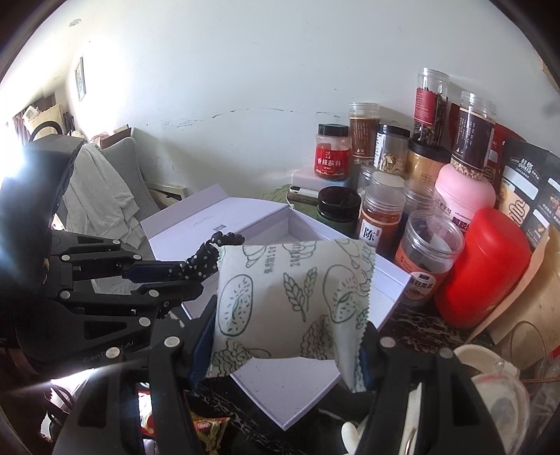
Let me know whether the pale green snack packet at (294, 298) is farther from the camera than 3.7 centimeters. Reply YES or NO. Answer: YES
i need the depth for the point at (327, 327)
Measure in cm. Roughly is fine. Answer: 8 centimeters
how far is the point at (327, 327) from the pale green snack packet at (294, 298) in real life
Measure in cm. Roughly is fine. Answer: 2 centimeters
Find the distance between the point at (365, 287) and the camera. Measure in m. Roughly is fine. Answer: 0.08 meters
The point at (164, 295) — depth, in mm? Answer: 134 millimeters
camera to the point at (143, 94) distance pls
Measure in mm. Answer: 605 millimeters
